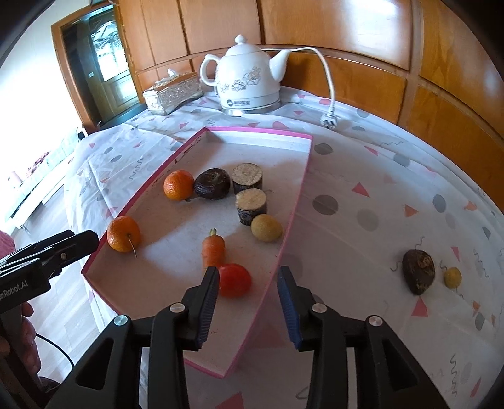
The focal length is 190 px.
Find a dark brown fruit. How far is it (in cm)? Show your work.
Position in the image: (212, 185)
Edge pixels: (194, 181), (230, 186)
Size in pixels = sqrt((230 - 194)**2 + (186 - 181)**2) = 36 px
Physical size ~ 4.2 cm
Distance from the camera = focal length * physical size / size in pixels = 190 * 4.2 / 36 = 22.2 cm
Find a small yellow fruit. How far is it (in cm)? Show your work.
Position in the image: (266, 229)
Edge pixels: (254, 218), (278, 239)
Size in pixels = sqrt((278 - 254)**2 + (239 - 218)**2) = 32 px
Physical size ~ 2.9 cm
Distance from the camera = focal length * physical size / size in pixels = 190 * 2.9 / 32 = 17.2 cm
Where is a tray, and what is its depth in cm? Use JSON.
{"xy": [139, 287], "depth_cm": 16.6}
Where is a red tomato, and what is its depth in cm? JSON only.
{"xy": [235, 282], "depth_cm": 14.3}
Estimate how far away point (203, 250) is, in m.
0.169
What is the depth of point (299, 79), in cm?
38.4
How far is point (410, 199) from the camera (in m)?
0.205
